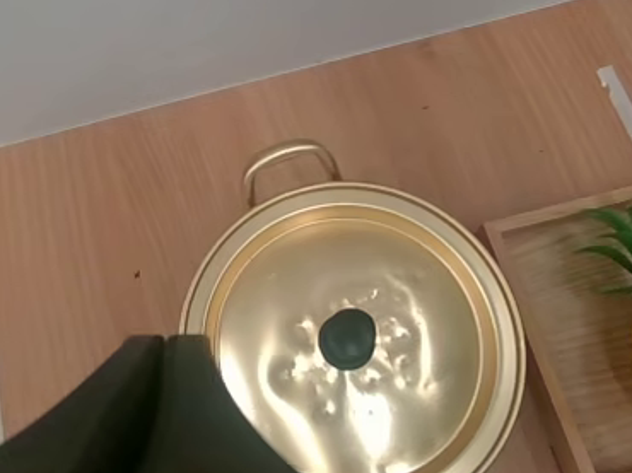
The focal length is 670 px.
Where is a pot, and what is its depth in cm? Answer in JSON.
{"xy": [361, 347], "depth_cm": 30.6}
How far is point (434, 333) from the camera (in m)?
0.331
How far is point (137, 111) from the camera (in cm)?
47.2
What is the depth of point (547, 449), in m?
0.375
